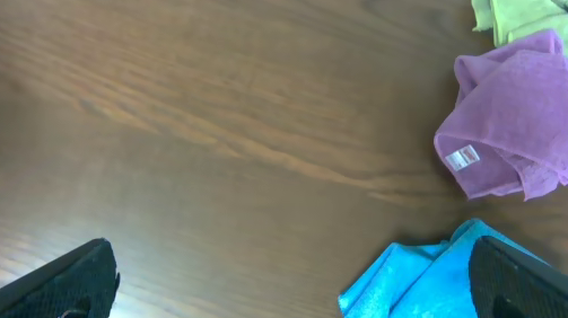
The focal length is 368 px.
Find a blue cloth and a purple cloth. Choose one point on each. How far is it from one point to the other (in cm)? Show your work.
Blue cloth: pixel (426, 287), depth: about 34.6 cm
Purple cloth: pixel (527, 117), depth: about 40.0 cm
Difference in the image plane: about 21.0 cm
Depth difference = 40.0 - 34.6 = 5.4 cm
Total distance = sqrt(difference in the image plane^2 + depth difference^2) = sqrt(21.0^2 + 5.4^2) = 21.7 cm
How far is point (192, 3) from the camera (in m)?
0.47
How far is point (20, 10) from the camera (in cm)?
44.5
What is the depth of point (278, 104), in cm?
44.5
